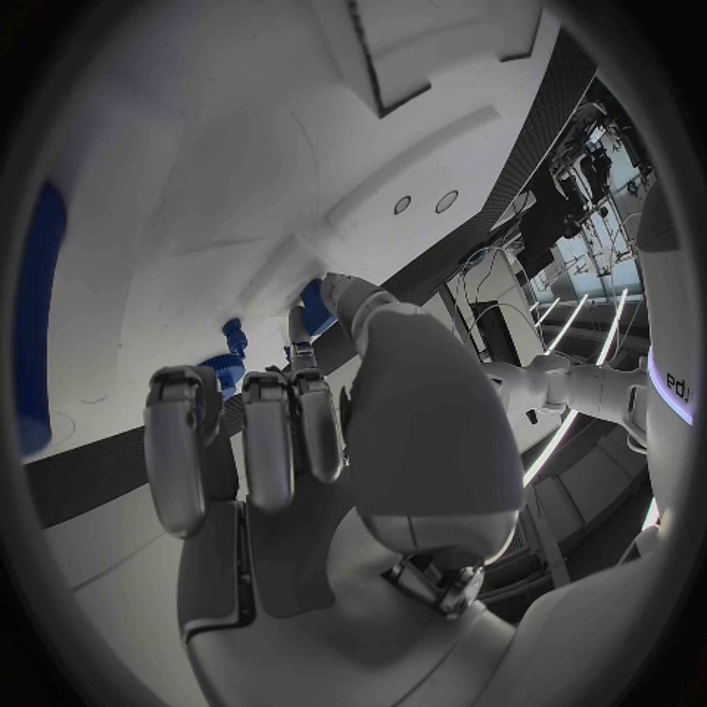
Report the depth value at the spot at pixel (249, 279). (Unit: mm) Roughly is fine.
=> 98 mm.
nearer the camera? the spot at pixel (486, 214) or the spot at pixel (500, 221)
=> The spot at pixel (486, 214).
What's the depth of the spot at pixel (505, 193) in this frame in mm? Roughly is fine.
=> 210 mm.
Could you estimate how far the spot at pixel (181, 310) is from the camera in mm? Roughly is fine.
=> 79 mm.
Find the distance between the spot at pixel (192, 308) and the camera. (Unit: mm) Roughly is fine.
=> 84 mm.
